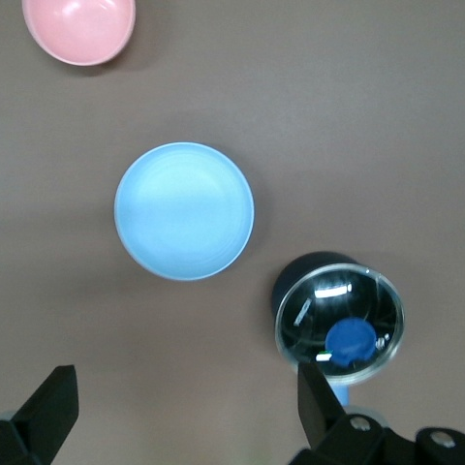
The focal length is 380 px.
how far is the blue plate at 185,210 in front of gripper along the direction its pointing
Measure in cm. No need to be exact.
The gripper's remaining advance to be level with the blue plate at 185,210 is 40 cm.
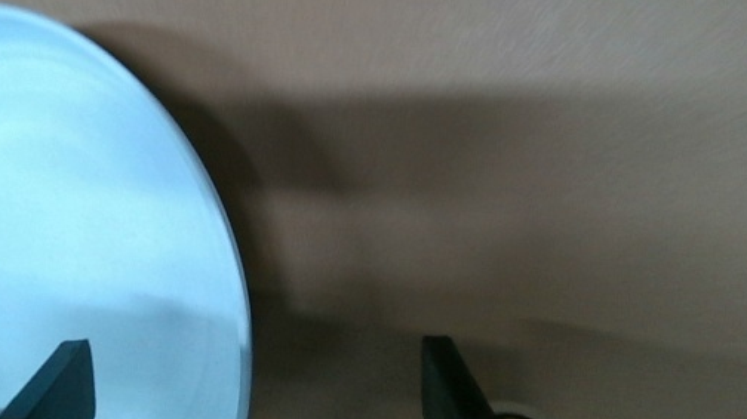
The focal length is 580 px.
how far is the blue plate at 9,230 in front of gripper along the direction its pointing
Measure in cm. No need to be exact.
The gripper's remaining advance to be level with the blue plate at 9,230 is 6 cm.
